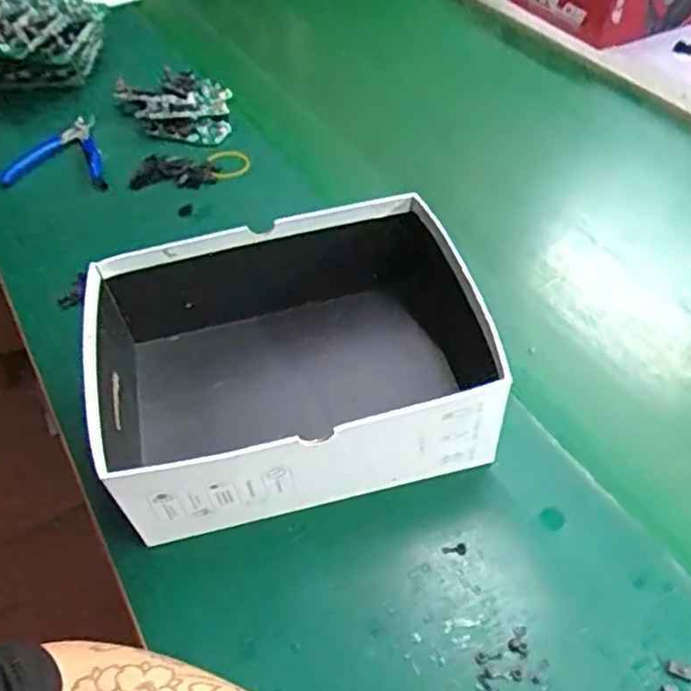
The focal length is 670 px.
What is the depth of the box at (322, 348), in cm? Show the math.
Edges: (84, 413), (490, 313)
Physical size ≈ 29.0 cm
Size in pixels = √((490 − 84)² + (413 − 313)²) = 418 px
Depth = focal length × physical size / size in pixels = 670 × 29.0 / 418 = 46.5 cm
